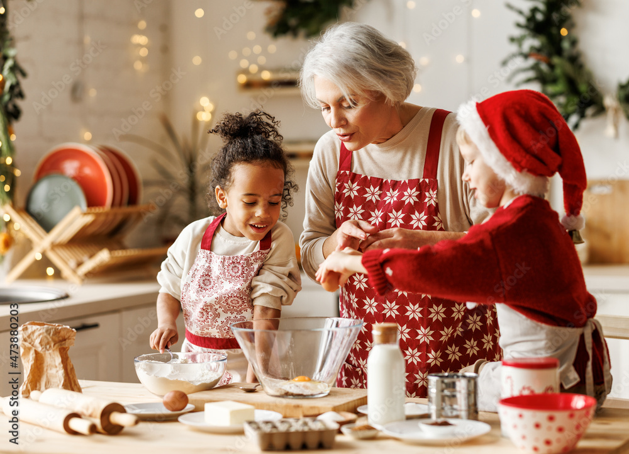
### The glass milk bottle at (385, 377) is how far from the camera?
203.1 cm.

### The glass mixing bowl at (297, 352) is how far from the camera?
215.9 cm.

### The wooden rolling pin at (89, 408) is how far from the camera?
207.7 cm.

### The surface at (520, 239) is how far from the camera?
198.4 cm.

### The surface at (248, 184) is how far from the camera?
255.0 cm.

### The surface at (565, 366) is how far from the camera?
203.7 cm.

